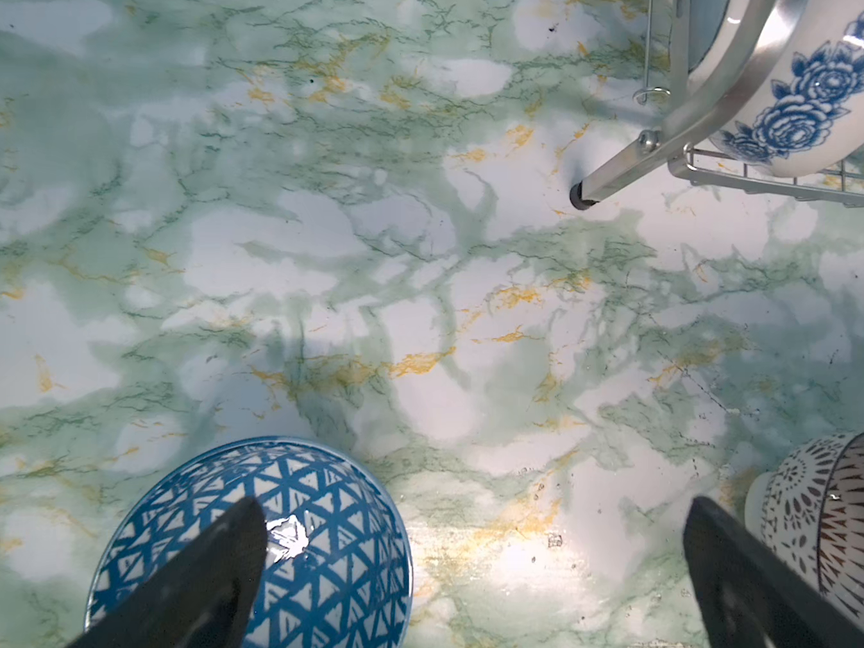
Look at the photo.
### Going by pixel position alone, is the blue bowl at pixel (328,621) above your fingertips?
no

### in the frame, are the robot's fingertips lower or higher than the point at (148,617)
higher

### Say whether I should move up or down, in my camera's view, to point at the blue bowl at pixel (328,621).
down

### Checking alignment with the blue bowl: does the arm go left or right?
left

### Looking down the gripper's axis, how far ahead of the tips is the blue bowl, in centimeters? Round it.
about 5 cm

